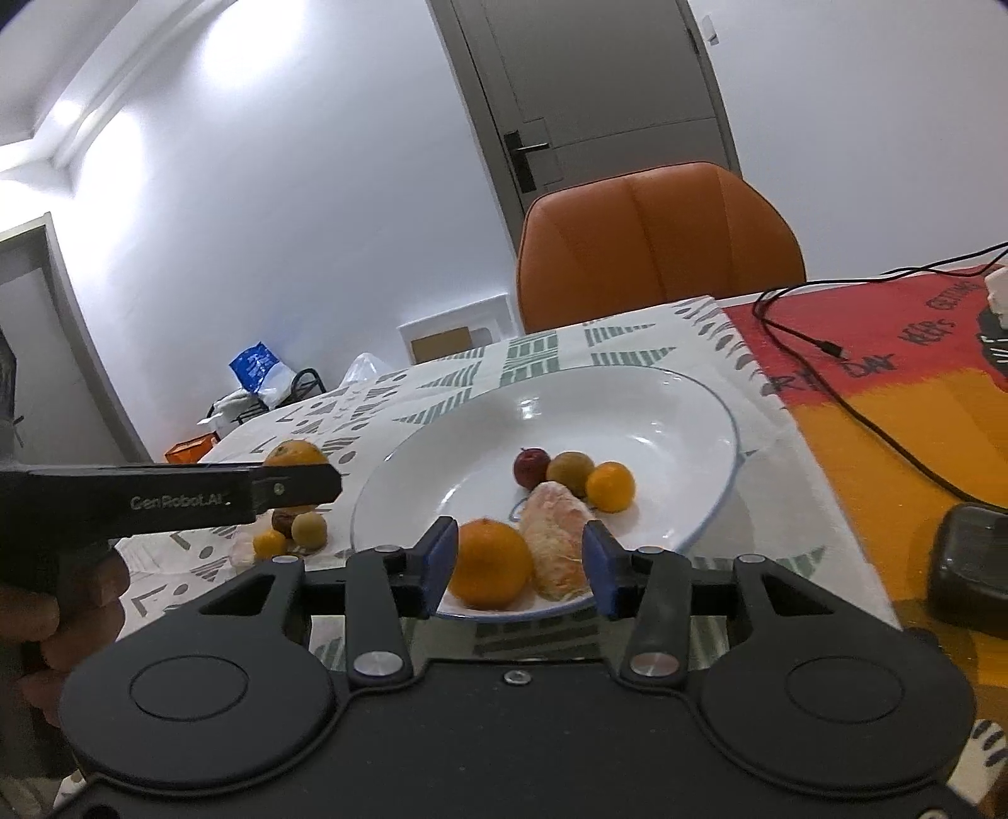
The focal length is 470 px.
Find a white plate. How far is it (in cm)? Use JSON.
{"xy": [649, 419], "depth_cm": 27.4}
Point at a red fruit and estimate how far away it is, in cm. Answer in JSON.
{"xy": [533, 462], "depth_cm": 27.1}
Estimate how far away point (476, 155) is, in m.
1.513
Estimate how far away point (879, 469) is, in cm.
20.0
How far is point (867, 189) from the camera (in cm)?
71.2
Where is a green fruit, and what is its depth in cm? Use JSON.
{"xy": [572, 467], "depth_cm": 25.1}
